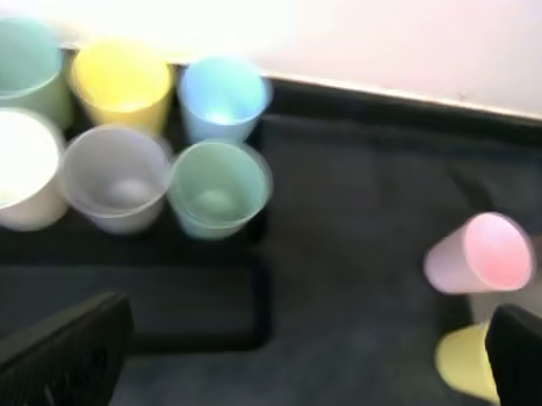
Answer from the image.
How much farther off is pixel [305, 154] than pixel [144, 362]? I need it in mm.
129 mm.
Judging from the image, how far is pixel [144, 362] from pixel [305, 154]? I need it in mm.
273 mm.
pixel [327, 204] or pixel [28, 179] nearer to camera
Pixel [28, 179].
What's the z-distance of pixel [9, 51] from the camera? I need it in mm.
307 mm.
If I'm looking through this camera, how far away is pixel [532, 161]? I need it in mm.
564 mm.
More than 440 mm between the camera and pixel [183, 175]?
No.
If I drew a straight line from pixel [327, 204] to pixel [183, 175], how long would it be? I need it in mm.
176 mm.
